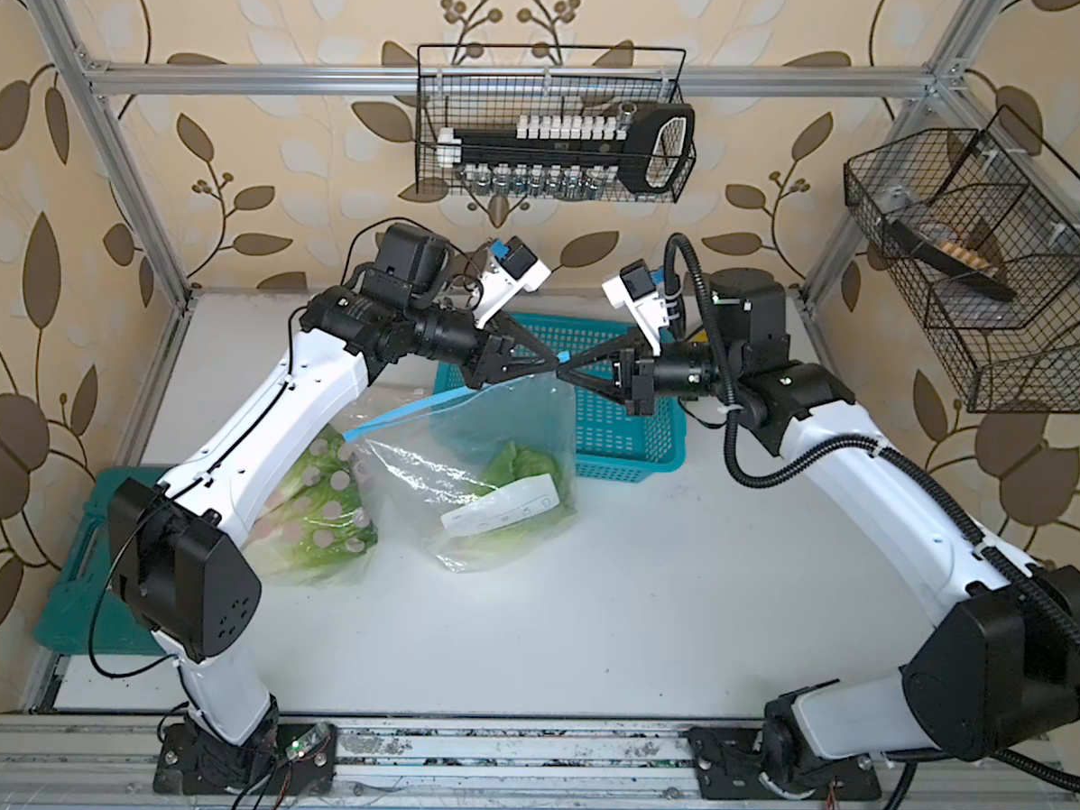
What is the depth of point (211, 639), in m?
0.47
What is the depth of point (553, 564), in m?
0.89
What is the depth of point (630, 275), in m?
0.65
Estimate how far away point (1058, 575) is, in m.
0.43
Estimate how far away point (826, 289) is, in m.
1.22
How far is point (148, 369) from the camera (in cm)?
118.9
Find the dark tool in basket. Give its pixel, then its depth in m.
(982, 282), 0.764 m
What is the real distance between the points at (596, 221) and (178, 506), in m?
0.88
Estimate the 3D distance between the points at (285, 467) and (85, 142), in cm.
75.3
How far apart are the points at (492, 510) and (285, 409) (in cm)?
33.8
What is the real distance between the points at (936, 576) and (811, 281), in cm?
89.3
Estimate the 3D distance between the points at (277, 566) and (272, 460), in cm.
39.7
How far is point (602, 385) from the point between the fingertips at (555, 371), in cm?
5.2
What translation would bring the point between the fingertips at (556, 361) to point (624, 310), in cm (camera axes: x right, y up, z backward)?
6.0, 5.0, 5.2
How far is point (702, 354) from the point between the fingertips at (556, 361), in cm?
14.7
